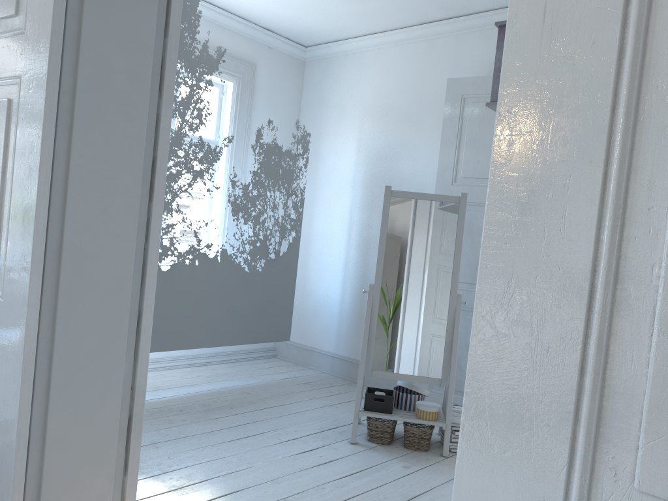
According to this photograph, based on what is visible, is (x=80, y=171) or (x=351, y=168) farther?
(x=351, y=168)

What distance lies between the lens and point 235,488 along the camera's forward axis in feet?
8.36

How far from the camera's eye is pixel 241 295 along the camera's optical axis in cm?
434

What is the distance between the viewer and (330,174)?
5030 mm

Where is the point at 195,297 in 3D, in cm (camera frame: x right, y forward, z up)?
(-97, 404, -26)

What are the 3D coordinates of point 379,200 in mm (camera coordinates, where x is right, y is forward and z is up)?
(366, 4663, 488)

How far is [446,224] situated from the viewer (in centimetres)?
342

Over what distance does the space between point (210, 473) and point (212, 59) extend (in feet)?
8.82

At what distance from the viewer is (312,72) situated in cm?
523

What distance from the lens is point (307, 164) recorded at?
5220 millimetres

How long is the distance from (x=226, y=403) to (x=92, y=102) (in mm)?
2585

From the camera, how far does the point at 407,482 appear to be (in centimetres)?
282

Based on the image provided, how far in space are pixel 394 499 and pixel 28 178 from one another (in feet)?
6.59

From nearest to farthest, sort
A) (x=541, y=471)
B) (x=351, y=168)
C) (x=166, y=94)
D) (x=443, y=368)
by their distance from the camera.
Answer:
(x=541, y=471) → (x=166, y=94) → (x=443, y=368) → (x=351, y=168)

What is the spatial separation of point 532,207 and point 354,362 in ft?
13.8

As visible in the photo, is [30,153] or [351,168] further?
[351,168]

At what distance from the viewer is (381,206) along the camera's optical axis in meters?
4.65

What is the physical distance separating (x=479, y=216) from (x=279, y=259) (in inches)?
62.9

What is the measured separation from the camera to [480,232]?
12.8 ft

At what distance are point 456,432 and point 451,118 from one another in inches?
83.3

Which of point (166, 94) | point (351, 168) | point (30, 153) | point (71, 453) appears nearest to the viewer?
point (30, 153)

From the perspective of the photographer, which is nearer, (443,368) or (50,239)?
(50,239)

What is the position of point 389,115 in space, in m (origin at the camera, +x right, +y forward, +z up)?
(0.44, 4.64, 1.17)
